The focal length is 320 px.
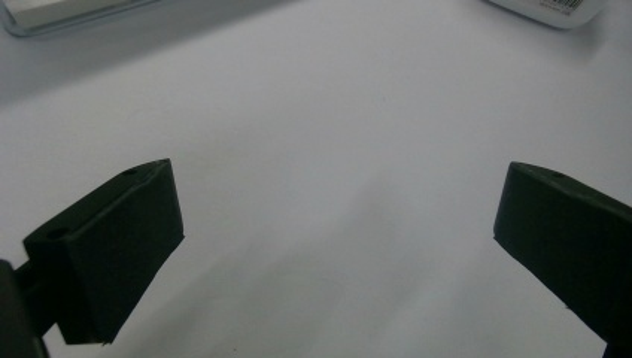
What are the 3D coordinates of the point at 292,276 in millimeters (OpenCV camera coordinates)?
(-9, 39, 130)

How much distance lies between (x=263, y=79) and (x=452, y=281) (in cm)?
14.4

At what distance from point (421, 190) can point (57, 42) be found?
21.2 centimetres

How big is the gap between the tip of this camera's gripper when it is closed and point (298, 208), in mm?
41

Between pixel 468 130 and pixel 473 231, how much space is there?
69mm

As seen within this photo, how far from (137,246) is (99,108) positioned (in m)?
0.12

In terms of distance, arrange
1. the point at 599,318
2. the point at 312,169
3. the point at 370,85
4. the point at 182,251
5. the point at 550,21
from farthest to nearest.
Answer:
the point at 550,21
the point at 370,85
the point at 312,169
the point at 182,251
the point at 599,318

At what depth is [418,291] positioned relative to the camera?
13.5 centimetres

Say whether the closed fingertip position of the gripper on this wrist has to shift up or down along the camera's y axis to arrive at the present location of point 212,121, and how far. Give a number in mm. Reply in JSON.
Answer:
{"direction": "up", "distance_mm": 31}

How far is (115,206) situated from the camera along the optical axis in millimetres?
67

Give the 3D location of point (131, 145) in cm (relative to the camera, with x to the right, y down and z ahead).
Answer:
(-8.6, -1.6, 15.0)

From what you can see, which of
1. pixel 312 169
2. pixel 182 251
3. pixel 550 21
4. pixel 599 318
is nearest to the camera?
pixel 599 318

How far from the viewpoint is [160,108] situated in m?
0.17

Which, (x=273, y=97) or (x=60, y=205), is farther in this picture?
(x=273, y=97)

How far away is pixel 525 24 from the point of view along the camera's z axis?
11.03 inches

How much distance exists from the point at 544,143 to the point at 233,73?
19.5 cm

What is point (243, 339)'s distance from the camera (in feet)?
0.38

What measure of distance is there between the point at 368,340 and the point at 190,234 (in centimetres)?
8.1

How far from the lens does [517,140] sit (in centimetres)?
19.8

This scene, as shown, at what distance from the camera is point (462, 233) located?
0.15 meters

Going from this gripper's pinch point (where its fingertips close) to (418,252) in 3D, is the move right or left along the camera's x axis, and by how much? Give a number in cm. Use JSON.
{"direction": "right", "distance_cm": 3.6}

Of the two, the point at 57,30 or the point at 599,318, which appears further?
the point at 57,30

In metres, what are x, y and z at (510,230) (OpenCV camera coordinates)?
(0.051, 0.014, 0.085)

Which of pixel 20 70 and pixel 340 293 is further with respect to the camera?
pixel 20 70

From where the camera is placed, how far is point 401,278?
13.7cm

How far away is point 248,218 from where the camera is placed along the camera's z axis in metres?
0.14

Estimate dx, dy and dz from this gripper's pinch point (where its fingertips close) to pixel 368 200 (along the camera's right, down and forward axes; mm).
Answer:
(15, 8, 44)
